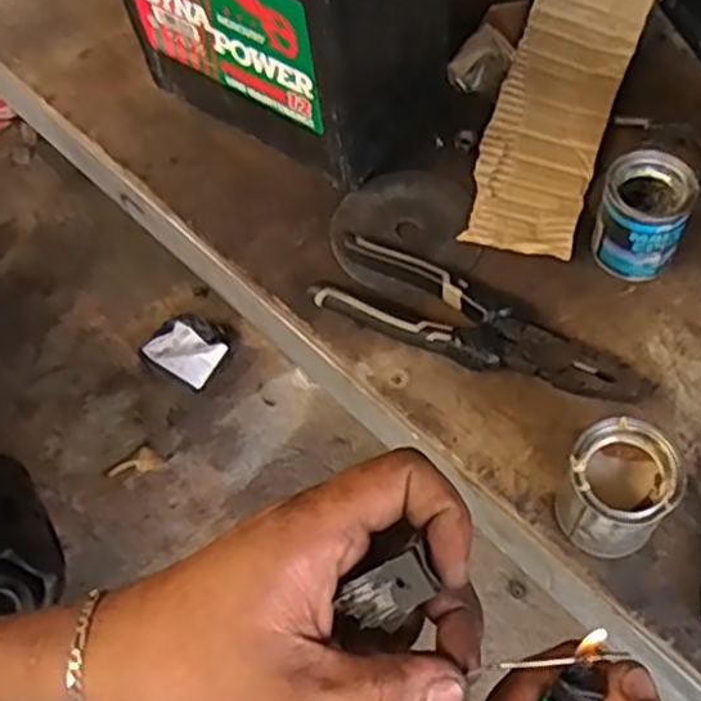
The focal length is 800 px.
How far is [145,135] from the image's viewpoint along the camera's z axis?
0.610 m

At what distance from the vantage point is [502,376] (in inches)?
18.97

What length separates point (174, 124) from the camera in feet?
1.996

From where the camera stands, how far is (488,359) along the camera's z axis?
472mm

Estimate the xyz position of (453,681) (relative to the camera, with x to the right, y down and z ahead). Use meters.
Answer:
(0.035, 0.110, 0.264)

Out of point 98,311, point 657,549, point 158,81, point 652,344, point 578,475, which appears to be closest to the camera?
point 578,475

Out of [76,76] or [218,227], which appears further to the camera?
[76,76]

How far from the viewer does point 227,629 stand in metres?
0.253

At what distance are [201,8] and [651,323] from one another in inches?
13.66

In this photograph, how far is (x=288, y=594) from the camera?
0.258 metres

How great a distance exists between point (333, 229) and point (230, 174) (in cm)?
9.4

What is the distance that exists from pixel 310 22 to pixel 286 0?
0.019 meters

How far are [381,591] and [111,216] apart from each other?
168.9cm

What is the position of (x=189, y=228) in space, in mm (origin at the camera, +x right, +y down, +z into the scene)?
(-111, -86, 570)

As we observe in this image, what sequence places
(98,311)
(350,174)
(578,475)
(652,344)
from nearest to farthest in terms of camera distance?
(578,475) < (652,344) < (350,174) < (98,311)

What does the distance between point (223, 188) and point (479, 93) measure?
0.207m

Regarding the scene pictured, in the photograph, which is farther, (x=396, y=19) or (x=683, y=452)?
(x=396, y=19)

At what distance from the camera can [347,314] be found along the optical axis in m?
0.504

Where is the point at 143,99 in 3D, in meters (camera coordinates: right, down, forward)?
(-0.156, -0.191, 0.621)

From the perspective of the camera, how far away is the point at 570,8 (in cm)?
60.7

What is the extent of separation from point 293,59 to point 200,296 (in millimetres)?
1316

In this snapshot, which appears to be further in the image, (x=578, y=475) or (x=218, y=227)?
(x=218, y=227)

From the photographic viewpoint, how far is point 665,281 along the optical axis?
50.6 centimetres
